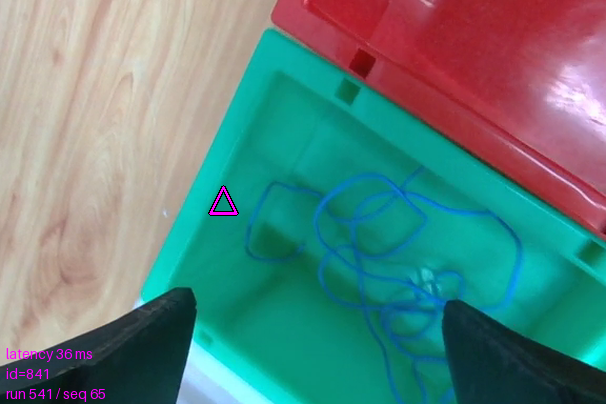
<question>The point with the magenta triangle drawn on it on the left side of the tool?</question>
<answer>Yes</answer>
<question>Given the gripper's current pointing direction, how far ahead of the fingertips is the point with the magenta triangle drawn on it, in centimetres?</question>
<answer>4.6 cm.</answer>
